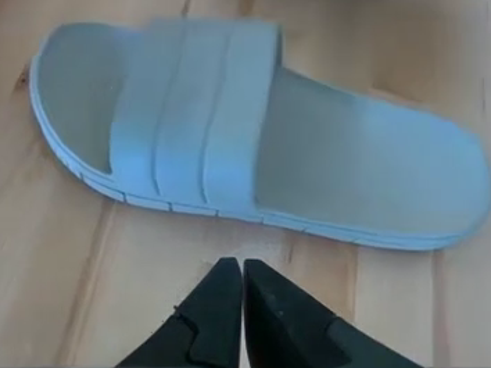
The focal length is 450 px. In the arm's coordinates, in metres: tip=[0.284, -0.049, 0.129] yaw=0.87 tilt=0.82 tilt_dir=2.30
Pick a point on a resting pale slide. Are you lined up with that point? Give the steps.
Resting pale slide: at (254, 132)
Going straight down, the gripper lands at: (183, 354)
Offset right in the image ≈ 0.023 m
Offset up in the image ≈ 0.086 m
Image right, in the arm's axes = (cos(yaw), sin(yaw)) = (cos(0.87), sin(0.87)) = (0.645, 0.764)
Image up, in the arm's axes = (-sin(yaw), cos(yaw)) = (-0.764, 0.645)
Move = offset right × image right + offset up × image up = 0.023 × (0.645, 0.764) + 0.086 × (-0.764, 0.645) = (-0.051, 0.073) m
Goal = tip + move = (0.284, -0.049) + (-0.051, 0.073) = (0.233, 0.024) m
Distance to move = √((-0.051)² + 0.073²) = 0.089 m
Lined up (within 0.02 m)? 0.089 ≥ 0.02, so no
